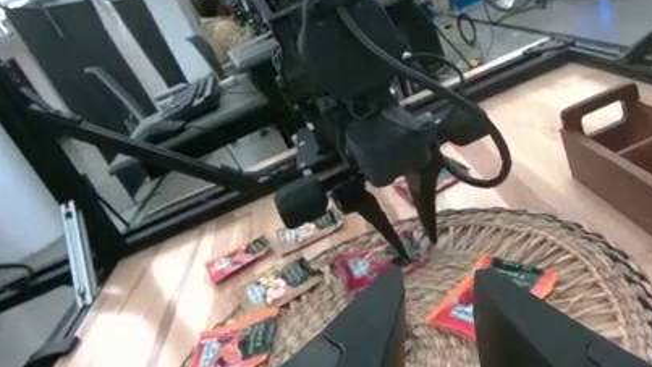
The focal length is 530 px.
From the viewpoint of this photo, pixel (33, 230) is 393.2cm away.
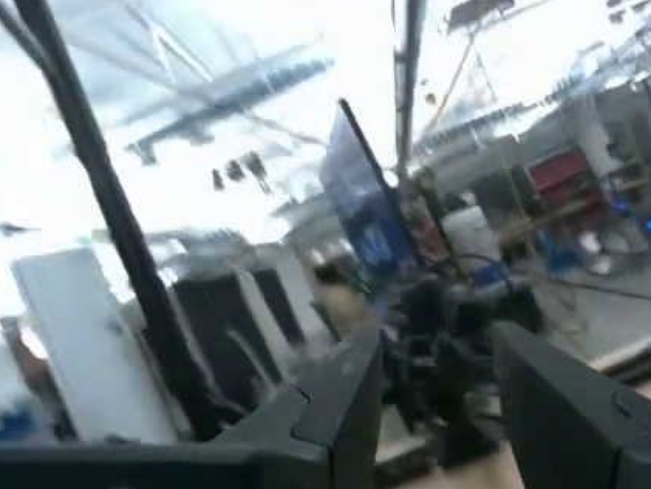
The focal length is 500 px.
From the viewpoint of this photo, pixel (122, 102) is 400.4cm away.
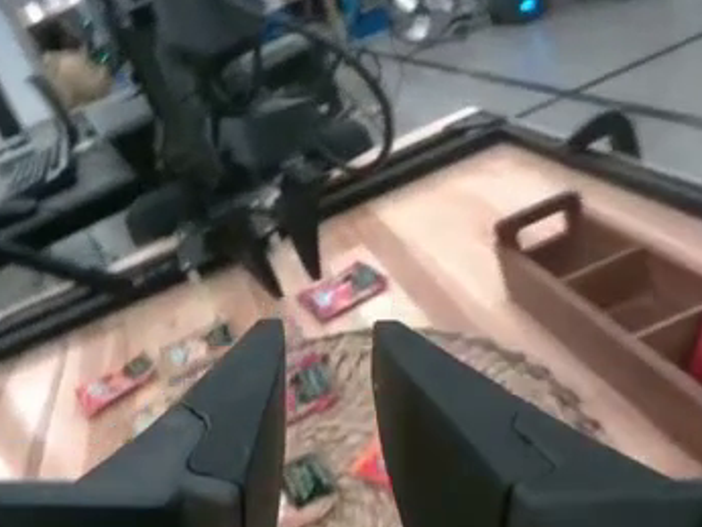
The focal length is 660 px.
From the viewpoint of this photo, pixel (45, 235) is 106.0cm away.
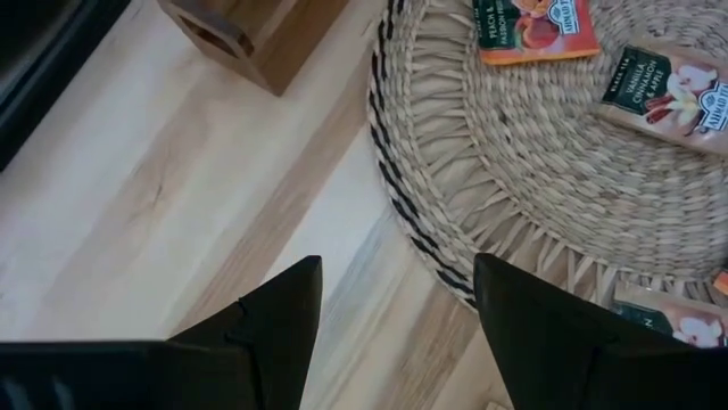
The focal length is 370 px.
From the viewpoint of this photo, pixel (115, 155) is 27.1cm away.
